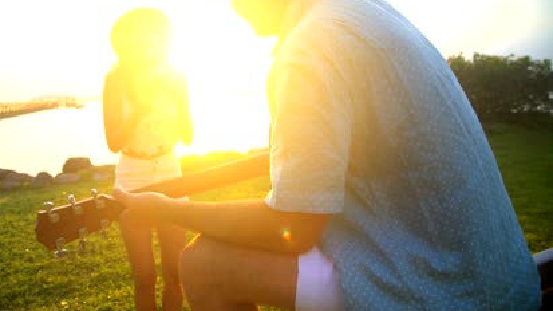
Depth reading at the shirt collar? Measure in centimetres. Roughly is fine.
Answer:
The shirt collar sits about 82 cm away.
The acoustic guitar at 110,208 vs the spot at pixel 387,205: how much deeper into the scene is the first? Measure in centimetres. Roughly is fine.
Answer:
About 34 cm further away.
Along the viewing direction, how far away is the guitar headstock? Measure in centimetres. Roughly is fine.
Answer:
It's about 109 cm away.
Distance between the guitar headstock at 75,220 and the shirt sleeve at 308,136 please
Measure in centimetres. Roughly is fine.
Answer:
Just about 60 cm.
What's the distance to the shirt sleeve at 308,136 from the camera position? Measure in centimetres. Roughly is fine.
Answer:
The depth is 70 cm.
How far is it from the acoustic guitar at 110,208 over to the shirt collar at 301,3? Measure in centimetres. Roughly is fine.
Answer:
56 cm or so.
